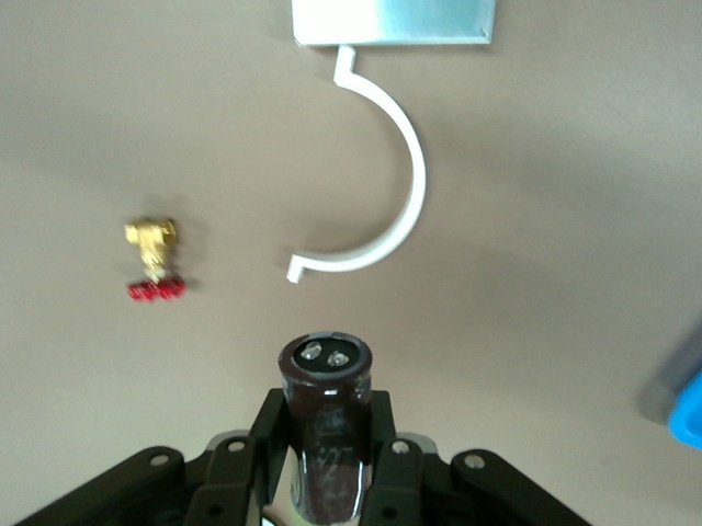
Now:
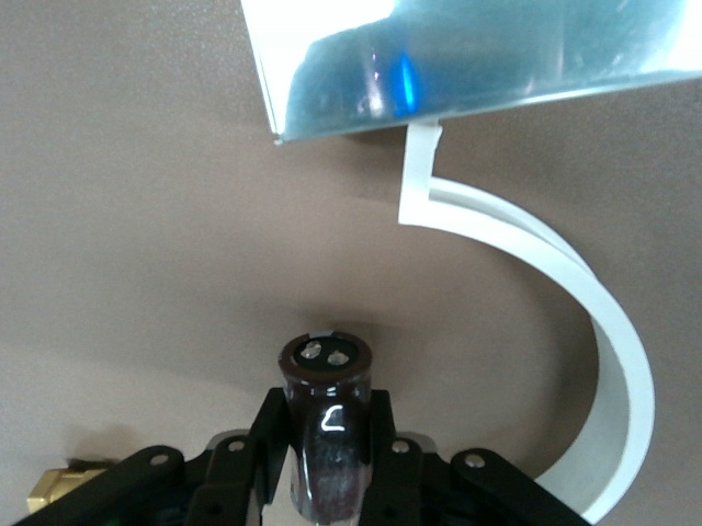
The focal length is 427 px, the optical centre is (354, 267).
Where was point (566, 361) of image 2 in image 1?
[400, 167]
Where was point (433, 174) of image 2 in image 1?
[351, 73]
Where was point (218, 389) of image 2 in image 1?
[240, 173]
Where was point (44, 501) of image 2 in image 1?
[135, 229]
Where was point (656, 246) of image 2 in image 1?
[433, 115]
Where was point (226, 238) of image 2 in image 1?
[259, 91]
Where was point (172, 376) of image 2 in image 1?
[217, 164]
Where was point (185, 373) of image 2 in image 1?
[225, 163]
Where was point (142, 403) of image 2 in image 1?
[196, 181]
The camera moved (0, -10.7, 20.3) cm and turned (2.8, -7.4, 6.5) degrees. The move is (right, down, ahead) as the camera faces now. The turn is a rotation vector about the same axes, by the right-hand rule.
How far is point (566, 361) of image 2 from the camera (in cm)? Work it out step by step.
In image 1: (400, 167)
Lens distortion: small
With the camera's turn undone = (400, 167) rotated by (-2.8, 7.4, -6.5) degrees = (445, 179)
Disparity in y = 179 - 361 = -182 px
Pixels from centre = 179 - 267 = -88 px
Depth = (focal length * move down - pixels from centre * move ahead) / disparity = (427 * (-10.7) - (-88) * 20.3) / (-182) = (-4568.9 - (-1786.4)) / (-182) = -2782.5 / (-182) = 15.3 cm
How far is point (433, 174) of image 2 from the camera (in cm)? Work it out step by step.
In image 1: (351, 73)
Lens distortion: small
With the camera's turn undone = (351, 73) rotated by (-2.8, 7.4, -6.5) degrees = (385, 95)
Disparity in y = 95 - 174 = -79 px
Pixels from centre = 95 - 267 = -172 px
Depth = (focal length * move down - pixels from centre * move ahead) / disparity = (427 * (-10.7) - (-172) * 20.3) / (-79) = (-4568.9 - (-3491.6)) / (-79) = -1077.3 / (-79) = 13.6 cm
